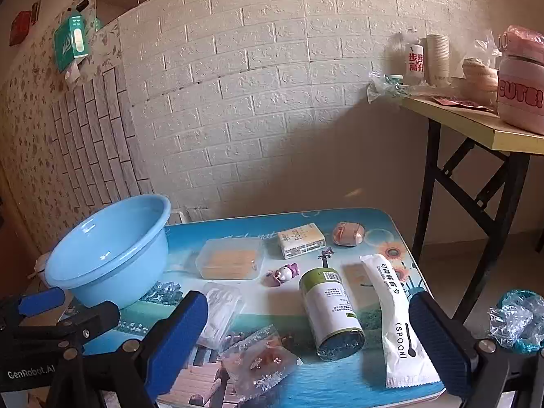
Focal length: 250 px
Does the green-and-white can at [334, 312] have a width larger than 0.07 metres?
no
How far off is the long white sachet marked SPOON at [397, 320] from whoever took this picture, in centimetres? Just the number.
22.5
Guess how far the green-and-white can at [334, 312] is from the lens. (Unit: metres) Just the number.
0.214
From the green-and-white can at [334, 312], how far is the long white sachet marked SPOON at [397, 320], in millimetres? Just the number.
69
